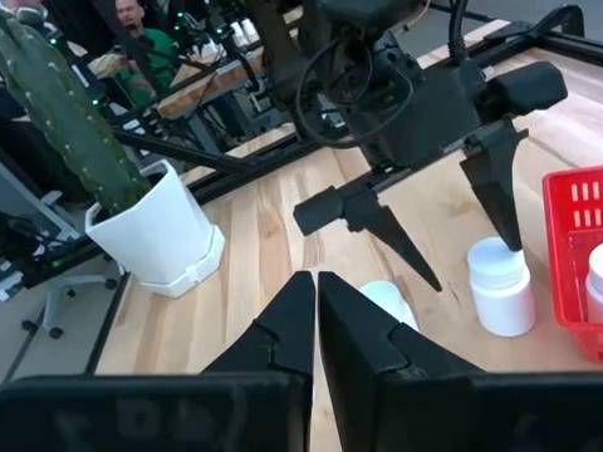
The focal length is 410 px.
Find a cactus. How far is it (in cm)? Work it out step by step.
Position in the image: (73, 119)
Opposite edges: (38, 127), (85, 92)
Size in the image = sqrt((85 - 38)**2 + (127 - 92)**2) = 59 px
Real size ~ 6.4 cm
Depth = focal length * real size / size in the image = 410 * 6.4 / 59 = 44.5 cm
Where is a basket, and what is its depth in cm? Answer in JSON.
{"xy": [597, 342], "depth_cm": 24.2}
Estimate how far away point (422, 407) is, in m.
0.05
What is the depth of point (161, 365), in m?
0.46
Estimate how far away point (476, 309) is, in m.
0.34
